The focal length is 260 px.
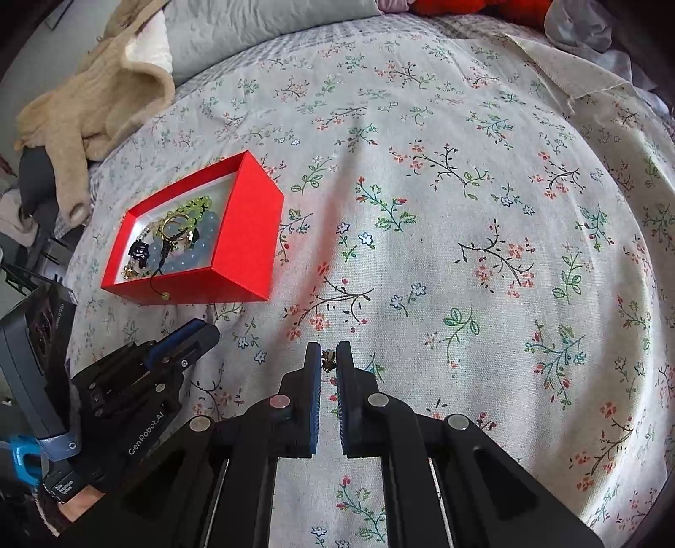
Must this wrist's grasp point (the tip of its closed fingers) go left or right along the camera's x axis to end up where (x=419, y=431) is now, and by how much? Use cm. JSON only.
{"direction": "right", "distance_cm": 2.4}

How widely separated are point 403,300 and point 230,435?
0.390 feet

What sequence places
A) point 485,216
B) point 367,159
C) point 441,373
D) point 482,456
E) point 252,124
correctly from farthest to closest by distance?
point 252,124, point 367,159, point 485,216, point 441,373, point 482,456

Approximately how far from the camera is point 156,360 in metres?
0.15

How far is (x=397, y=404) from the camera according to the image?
7.3 cm

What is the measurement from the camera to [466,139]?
17.4 cm

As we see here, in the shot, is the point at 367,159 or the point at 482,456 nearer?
the point at 482,456

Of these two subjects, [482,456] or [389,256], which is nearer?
[482,456]

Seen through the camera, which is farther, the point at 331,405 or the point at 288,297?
the point at 288,297

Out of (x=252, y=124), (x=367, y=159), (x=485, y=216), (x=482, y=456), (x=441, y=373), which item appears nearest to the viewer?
(x=482, y=456)

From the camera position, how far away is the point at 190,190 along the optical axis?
19.3cm

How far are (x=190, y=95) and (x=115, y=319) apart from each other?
0.42m

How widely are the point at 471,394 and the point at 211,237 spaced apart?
18.9 cm

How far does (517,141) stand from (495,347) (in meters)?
0.18

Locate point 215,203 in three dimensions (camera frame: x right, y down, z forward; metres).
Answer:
(-0.085, -0.060, 0.173)

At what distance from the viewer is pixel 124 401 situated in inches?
3.92

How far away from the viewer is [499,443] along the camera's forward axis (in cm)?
9.9

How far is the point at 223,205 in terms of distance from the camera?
16.9 cm

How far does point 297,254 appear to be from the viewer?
0.18 metres

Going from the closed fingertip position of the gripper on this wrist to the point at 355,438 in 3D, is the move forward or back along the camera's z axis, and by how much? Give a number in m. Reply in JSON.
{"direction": "back", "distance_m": 0.064}

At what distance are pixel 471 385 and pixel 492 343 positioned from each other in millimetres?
26

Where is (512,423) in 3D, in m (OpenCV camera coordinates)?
(0.101, 0.076, 0.101)

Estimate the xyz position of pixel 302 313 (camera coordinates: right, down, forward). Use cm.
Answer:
(-1.8, 1.8, 16.2)

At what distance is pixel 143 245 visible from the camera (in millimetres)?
189

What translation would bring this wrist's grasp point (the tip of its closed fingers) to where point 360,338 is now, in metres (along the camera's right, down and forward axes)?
(0.016, -0.005, 0.021)

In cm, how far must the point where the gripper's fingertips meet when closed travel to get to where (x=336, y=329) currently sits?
2.7

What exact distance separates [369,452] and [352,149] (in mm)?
217
